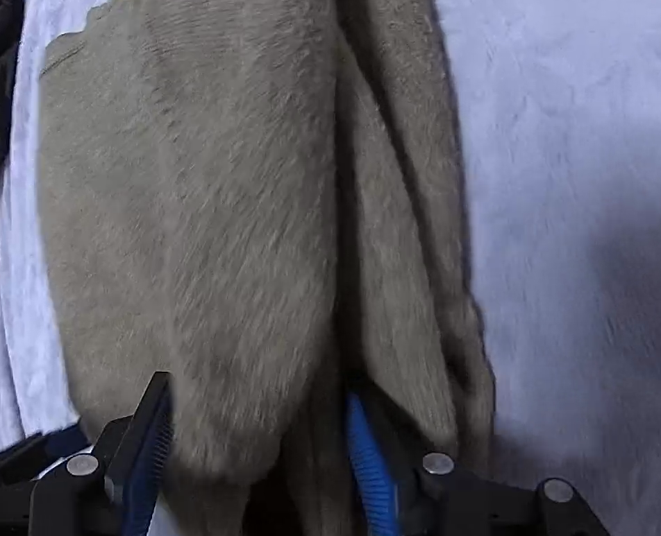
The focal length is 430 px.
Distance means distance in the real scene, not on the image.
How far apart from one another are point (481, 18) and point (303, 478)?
0.397 ft

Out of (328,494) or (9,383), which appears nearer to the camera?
(328,494)

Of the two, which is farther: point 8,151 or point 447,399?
point 8,151

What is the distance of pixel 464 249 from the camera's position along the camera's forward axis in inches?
3.69

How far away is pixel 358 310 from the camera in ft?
0.33

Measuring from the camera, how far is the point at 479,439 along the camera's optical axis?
90mm

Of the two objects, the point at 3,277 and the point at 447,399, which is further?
the point at 3,277

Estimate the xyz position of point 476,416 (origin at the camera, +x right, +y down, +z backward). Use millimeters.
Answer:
(35, 34, -91)

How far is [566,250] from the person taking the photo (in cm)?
7.7

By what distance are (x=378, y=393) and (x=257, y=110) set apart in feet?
0.24

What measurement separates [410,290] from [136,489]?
0.231 ft

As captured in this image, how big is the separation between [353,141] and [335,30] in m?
0.03

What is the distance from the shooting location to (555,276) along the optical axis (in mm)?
80

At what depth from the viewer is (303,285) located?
92 millimetres

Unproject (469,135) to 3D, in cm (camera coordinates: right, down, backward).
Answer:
(3.2, -2.9, -9.0)

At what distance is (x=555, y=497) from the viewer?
0.06 m

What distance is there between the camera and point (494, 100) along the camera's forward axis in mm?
84

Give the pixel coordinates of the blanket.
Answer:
(648,79)
